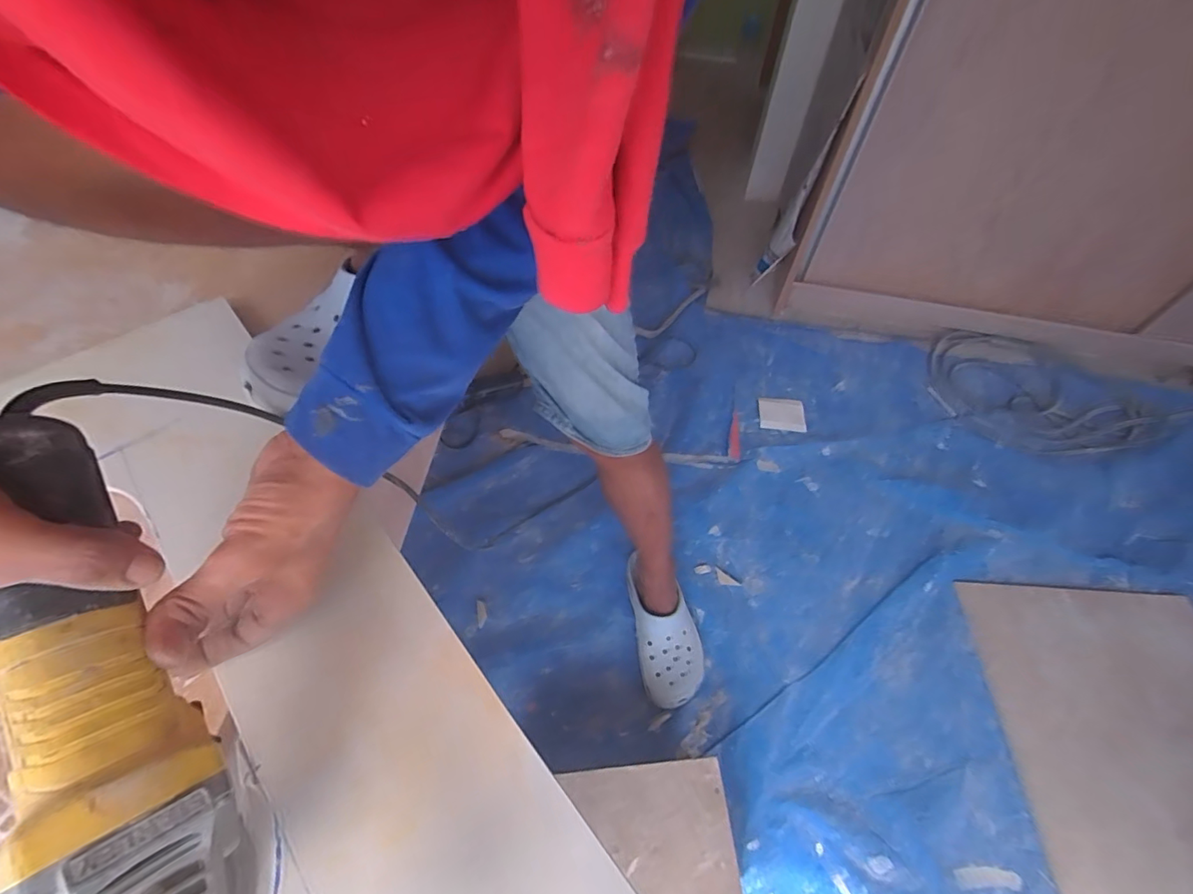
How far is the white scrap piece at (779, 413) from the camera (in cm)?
125.3
